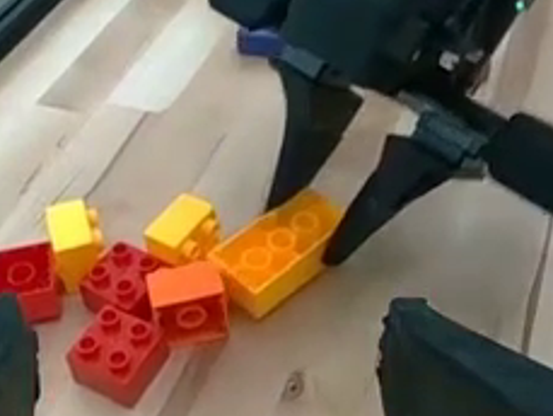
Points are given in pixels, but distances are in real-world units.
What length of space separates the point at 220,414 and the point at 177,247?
0.249 ft

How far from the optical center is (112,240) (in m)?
0.401

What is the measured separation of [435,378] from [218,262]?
0.267m

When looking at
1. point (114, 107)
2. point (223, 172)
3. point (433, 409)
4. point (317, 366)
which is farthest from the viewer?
point (114, 107)

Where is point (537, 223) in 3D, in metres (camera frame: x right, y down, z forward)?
(0.122, 0.007, 0.402)

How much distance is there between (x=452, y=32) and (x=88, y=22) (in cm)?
32.9

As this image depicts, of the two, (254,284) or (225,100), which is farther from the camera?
(225,100)

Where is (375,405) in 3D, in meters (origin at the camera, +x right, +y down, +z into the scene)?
(0.038, 0.080, 0.332)

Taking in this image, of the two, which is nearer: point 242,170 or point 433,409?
point 433,409

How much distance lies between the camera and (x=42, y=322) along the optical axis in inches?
14.28

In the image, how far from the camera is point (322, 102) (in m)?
0.365

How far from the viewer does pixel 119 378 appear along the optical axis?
0.321 m

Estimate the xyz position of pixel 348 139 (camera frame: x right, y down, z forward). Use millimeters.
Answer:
(38, -39, 452)

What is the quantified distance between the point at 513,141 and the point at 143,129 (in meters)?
0.227

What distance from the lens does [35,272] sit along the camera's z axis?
35.9 cm

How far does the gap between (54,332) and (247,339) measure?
91mm

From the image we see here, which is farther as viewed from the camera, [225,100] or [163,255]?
[225,100]

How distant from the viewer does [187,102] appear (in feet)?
1.583

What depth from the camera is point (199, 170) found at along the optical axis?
438 mm

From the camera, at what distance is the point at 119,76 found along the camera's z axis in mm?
505

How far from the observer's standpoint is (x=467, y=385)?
0.279ft

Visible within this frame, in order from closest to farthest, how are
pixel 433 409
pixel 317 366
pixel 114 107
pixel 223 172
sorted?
1. pixel 433 409
2. pixel 317 366
3. pixel 223 172
4. pixel 114 107

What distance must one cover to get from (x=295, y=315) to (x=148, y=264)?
71mm
